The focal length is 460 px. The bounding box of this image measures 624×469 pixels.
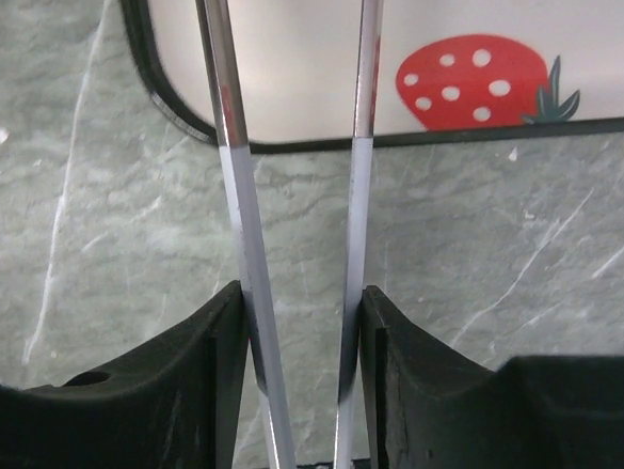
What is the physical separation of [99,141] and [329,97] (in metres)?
0.096

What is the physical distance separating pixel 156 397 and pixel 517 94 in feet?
0.622

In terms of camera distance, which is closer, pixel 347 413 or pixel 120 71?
pixel 347 413

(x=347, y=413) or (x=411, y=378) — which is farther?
(x=347, y=413)

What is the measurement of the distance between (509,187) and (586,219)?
0.052m

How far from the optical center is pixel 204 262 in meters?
0.224

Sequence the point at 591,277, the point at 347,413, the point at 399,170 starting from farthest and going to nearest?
the point at 591,277 → the point at 399,170 → the point at 347,413

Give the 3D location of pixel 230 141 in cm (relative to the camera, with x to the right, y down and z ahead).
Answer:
(-2.2, -2.5, 12.5)

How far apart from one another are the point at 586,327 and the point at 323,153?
0.201m

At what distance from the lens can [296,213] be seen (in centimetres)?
21.8

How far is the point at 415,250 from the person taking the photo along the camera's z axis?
23.5cm

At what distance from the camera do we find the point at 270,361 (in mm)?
137

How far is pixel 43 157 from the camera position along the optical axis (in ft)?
0.632

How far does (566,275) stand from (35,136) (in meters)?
0.271

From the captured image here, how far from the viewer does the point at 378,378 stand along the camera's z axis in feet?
0.304

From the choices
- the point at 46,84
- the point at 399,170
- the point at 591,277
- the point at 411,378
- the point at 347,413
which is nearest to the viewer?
the point at 411,378

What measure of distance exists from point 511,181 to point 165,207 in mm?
164

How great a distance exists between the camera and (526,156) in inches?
8.57

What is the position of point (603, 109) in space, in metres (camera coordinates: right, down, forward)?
(0.129, -0.055, 0.200)

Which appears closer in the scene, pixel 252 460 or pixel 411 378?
pixel 411 378

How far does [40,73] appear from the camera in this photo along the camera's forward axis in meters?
0.178

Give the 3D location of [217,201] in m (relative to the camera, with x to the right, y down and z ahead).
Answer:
(-0.043, -0.015, 0.211)

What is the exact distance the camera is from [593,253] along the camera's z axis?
250mm
